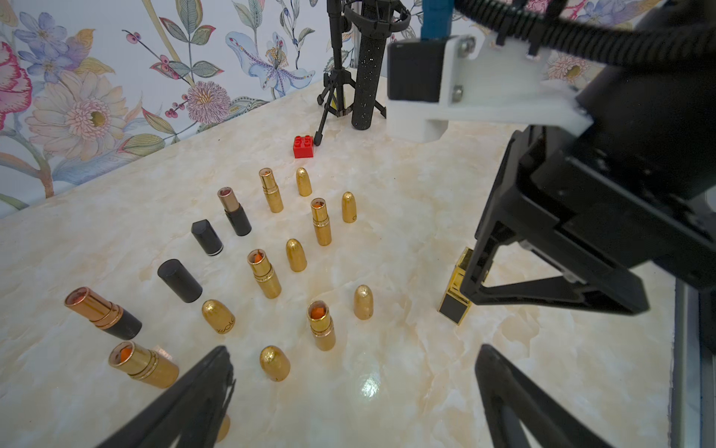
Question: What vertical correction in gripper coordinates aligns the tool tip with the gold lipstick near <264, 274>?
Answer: Down 2.6 in

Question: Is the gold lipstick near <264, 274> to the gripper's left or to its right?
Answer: Left

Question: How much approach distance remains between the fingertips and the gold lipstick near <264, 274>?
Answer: Approx. 5.1 in

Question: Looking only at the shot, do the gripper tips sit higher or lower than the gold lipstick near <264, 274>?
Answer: Lower

